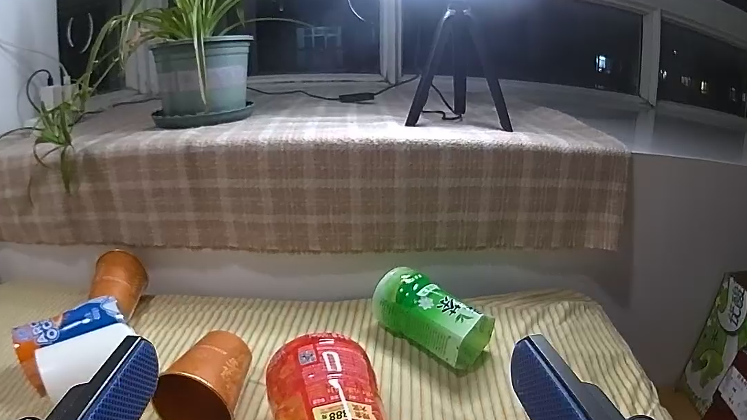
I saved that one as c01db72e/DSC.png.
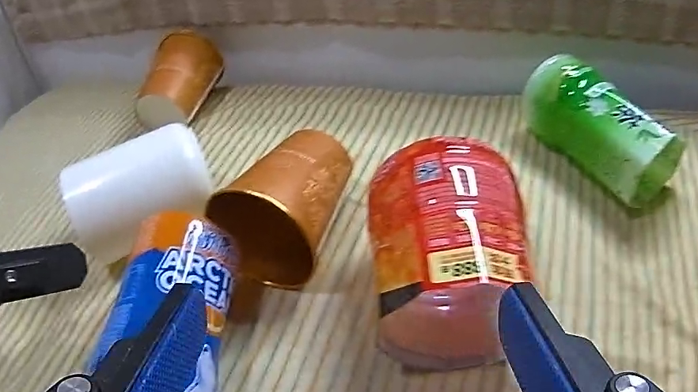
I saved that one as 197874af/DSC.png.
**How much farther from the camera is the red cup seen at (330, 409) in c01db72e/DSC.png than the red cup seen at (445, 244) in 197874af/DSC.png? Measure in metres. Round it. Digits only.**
0.05

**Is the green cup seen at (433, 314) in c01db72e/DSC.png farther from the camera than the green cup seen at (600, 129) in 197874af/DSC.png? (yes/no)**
Yes.

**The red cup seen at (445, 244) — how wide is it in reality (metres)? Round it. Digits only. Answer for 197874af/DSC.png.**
0.07

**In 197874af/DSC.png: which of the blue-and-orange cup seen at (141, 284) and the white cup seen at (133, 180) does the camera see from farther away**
white cup

